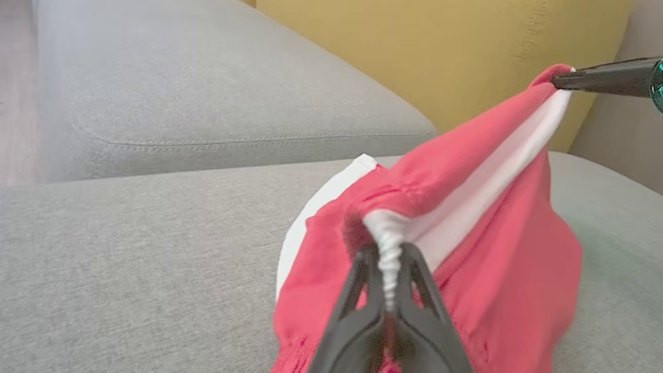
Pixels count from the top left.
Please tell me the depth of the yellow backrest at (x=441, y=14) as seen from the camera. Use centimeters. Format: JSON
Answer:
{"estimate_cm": 77.6}
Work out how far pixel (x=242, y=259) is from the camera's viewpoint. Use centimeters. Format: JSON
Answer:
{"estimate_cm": 26.0}
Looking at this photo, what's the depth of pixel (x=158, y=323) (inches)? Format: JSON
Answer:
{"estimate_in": 8.2}
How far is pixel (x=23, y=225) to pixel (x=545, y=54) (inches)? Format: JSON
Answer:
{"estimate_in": 27.8}
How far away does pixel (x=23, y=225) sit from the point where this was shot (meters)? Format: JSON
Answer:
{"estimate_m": 0.269}
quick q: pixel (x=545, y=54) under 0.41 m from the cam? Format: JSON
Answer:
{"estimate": false}
